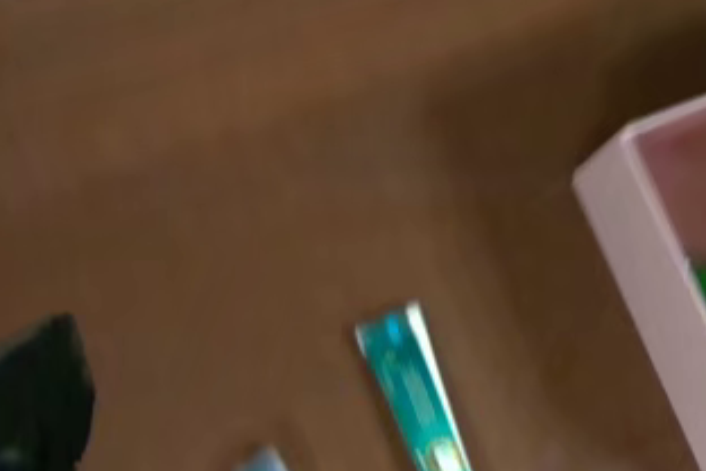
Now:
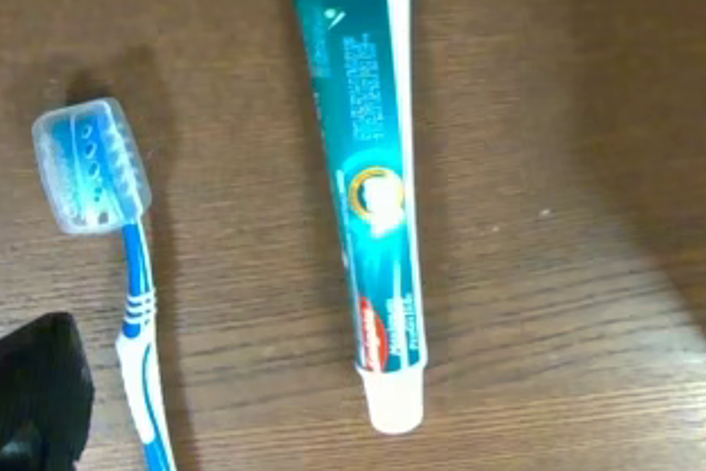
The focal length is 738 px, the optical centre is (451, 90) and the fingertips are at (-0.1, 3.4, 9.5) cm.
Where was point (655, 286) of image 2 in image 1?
out of view
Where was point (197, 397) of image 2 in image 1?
out of view
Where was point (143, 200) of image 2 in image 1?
out of view
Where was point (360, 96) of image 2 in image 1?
[418, 403]
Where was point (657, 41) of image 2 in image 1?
[574, 320]
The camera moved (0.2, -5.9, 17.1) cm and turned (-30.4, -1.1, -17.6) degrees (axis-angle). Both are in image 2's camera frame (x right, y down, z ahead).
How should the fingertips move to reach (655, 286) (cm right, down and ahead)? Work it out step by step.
Match in image 1: out of view, so can't triangulate
Estimated depth ≈ 24.4 cm
Right of the camera = (x - centre x) · depth / focal length = (655 - 451) · 24.4 / 738 = 6.7 cm
Down from the camera = (y - centre y) · depth / focal length = (286 - 90) · 24.4 / 738 = 6.5 cm
Offset = (right, down, depth) - fingertips = (6.7, 6.5, 24.4) - (-0.1, 3.4, 9.5) = (6.8, 3.1, 14.9) cm
Between the fingers? no
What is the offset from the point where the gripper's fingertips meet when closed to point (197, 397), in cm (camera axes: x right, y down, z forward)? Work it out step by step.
Match in image 1: out of view, so can't triangulate
Estimated depth ≈ 23.9 cm
Right of the camera = (x - centre x) · depth / focal length = (197 - 451) · 23.9 / 738 = -8.2 cm
Down from the camera = (y - centre y) · depth / focal length = (397 - 90) · 23.9 / 738 = 9.9 cm
Offset = (right, down, depth) - fingertips = (-8.2, 9.9, 23.9) - (-0.1, 3.4, 9.5) = (-8.1, 6.5, 14.4) cm
Between the fingers? no
